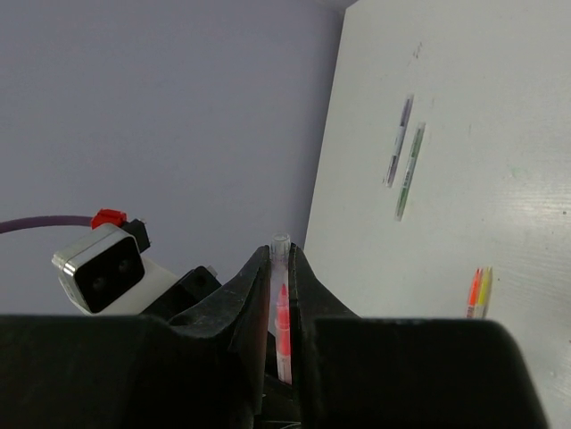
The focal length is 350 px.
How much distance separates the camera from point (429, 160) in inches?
20.37

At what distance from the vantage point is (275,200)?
2.605 ft

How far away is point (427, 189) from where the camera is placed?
513mm

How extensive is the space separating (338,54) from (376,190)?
1.201 feet

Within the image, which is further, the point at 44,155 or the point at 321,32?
the point at 321,32

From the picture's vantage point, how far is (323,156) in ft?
2.554

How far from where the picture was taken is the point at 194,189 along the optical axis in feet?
2.337

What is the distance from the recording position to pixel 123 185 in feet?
2.147

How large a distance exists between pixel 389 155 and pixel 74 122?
0.551 metres

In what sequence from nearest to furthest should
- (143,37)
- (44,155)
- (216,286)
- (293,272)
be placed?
(293,272) < (216,286) < (44,155) < (143,37)

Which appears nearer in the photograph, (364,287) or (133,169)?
(364,287)

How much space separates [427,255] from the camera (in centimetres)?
49.7

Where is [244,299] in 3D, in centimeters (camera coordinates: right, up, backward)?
(-1.2, -2.2, -9.0)

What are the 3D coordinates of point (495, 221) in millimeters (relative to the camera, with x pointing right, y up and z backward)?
(243, -10, -418)

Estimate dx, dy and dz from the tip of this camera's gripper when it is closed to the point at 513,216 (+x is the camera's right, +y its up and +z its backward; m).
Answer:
(0.259, 0.014, -0.251)

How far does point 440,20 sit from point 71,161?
65.6 centimetres

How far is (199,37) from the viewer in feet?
2.271

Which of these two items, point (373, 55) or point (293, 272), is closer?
point (293, 272)

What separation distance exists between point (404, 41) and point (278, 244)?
1.928ft

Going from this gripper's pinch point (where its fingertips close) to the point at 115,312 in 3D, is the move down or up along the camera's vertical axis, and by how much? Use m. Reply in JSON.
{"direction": "down", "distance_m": 0.044}

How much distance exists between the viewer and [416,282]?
1.666 ft

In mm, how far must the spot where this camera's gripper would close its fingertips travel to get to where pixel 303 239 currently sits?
687

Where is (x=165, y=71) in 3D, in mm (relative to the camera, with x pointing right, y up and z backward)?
(-244, 269, -669)

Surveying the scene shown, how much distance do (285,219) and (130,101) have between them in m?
0.394

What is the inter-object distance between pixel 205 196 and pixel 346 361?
2.355 feet

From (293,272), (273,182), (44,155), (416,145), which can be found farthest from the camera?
(273,182)

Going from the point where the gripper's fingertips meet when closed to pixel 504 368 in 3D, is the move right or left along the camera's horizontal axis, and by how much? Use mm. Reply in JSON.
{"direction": "right", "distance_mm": 25}
